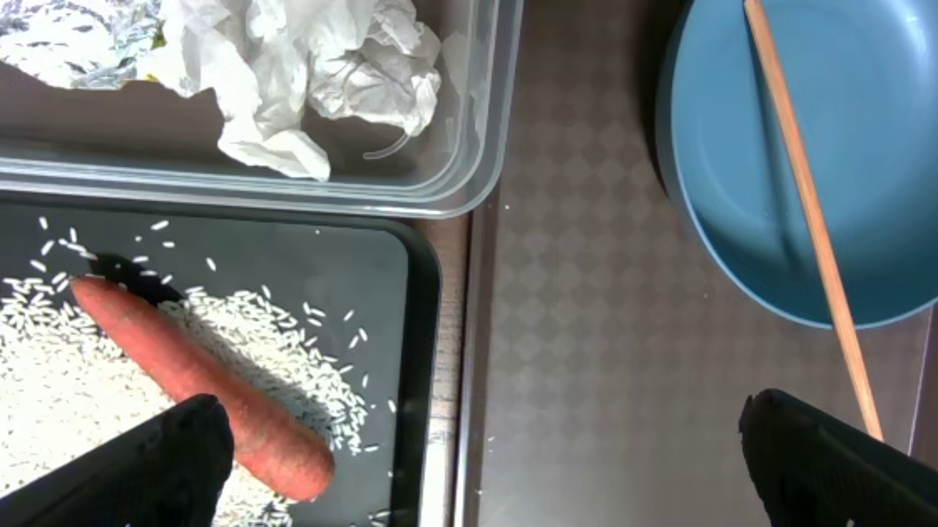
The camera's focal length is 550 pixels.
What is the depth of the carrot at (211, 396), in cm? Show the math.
Physical size ≈ 13.0 cm
Opposite edges: (73, 289), (325, 485)
Size in the image = √((325 - 73)² + (485 - 289)²) = 319 px
Depth = focal length × physical size / size in the image = 550 × 13.0 / 319 = 22.4 cm
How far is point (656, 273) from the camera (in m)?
0.281
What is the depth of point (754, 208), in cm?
28.8
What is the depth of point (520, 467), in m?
0.278
